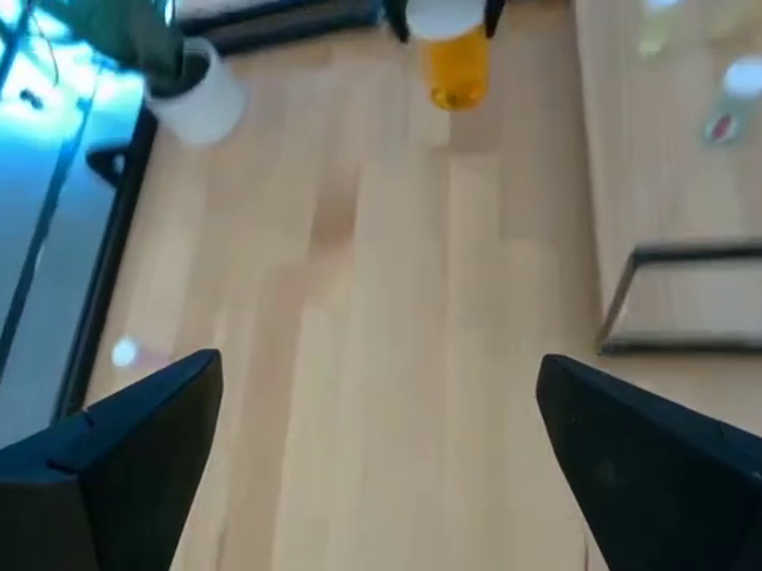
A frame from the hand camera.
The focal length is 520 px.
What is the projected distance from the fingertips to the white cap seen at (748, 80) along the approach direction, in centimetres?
Approx. 26.7 cm.
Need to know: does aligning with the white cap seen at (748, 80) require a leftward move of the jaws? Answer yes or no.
No.
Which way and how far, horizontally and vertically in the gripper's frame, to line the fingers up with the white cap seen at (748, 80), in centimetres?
26.2 cm right; 7.2 cm up.
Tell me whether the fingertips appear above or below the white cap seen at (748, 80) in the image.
Below.
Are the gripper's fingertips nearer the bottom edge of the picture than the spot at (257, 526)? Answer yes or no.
No.
